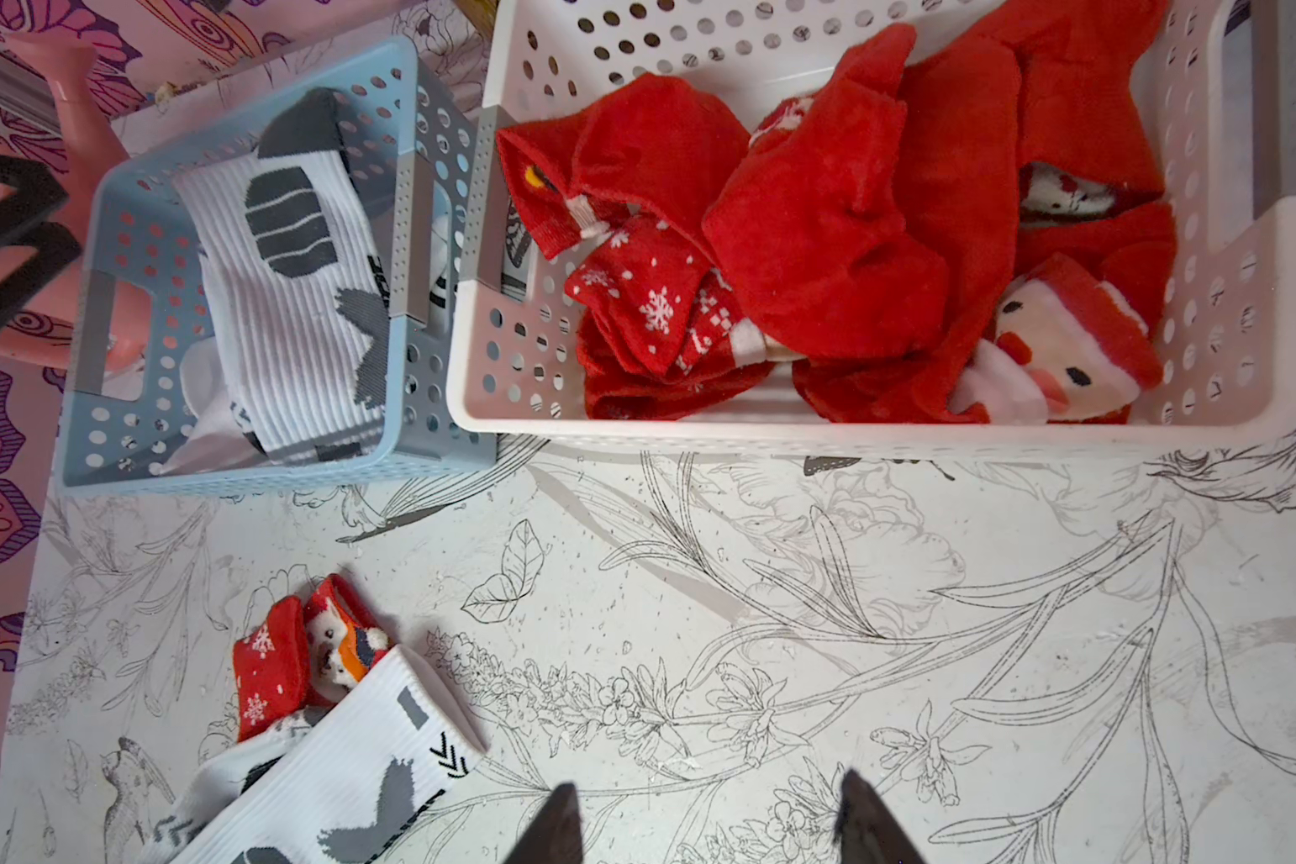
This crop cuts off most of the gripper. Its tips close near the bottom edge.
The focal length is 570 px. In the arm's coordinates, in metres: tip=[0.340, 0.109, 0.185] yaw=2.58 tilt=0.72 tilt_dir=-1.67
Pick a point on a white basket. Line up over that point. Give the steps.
White basket: at (877, 431)
Going straight down, the gripper lands at: (852, 682)
Gap right in the image ~ 0.022 m
Gap up in the image ~ 0.085 m
Image right, in the arm's axes = (cos(yaw), sin(yaw)) = (cos(2.58), sin(2.58)) = (-0.846, 0.533)
Image up, in the arm's axes = (-sin(yaw), cos(yaw)) = (-0.533, -0.846)
Move = gap right * image right + gap up * image up = 0.022 * (-0.846, 0.533) + 0.085 * (-0.533, -0.846) = (-0.064, -0.060) m
Goal = tip + move = (0.340, 0.109) + (-0.064, -0.060) = (0.276, 0.049) m
Length of the move = sqrt((-0.064)**2 + (-0.060)**2) = 0.088 m
Lined up already (within 0.02 m)? 0.088 >= 0.02, so no
